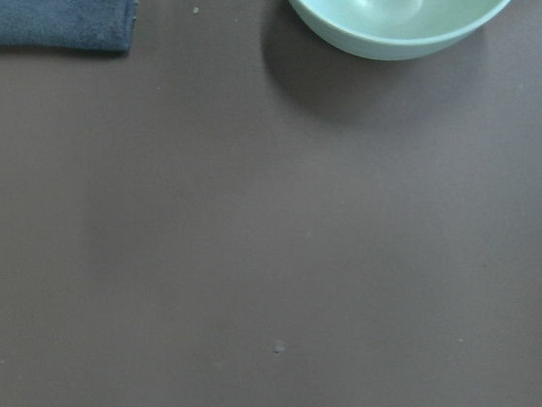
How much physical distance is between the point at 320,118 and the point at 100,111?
0.445 ft

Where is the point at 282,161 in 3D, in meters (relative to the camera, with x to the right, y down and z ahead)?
(0.007, -0.025, 0.271)

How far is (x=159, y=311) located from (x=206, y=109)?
124mm

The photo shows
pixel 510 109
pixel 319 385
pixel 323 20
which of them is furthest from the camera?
pixel 510 109

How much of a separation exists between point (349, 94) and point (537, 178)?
0.12 m

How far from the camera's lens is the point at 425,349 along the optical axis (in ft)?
0.82

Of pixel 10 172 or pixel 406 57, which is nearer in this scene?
pixel 406 57

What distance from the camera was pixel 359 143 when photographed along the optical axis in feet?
0.89

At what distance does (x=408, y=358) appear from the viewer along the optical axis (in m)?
0.25

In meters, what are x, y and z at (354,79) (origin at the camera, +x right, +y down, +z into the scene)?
(0.051, -0.076, 0.277)

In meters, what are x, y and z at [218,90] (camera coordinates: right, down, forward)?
(-0.032, -0.070, 0.279)

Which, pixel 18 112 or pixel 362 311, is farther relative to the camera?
pixel 18 112

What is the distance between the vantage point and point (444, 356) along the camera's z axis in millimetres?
249

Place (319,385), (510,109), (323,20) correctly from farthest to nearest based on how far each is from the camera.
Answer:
(510,109), (319,385), (323,20)

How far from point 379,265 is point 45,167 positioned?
0.21 m

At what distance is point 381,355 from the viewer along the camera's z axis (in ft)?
0.82

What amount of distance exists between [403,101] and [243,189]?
0.11 meters

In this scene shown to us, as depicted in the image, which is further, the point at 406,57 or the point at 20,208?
the point at 20,208

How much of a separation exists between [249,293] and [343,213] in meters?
0.07

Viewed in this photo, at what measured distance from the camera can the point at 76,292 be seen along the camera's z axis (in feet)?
0.86

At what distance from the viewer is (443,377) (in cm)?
24.7

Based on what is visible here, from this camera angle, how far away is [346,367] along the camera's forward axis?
250 mm

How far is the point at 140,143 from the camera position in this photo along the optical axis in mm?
276
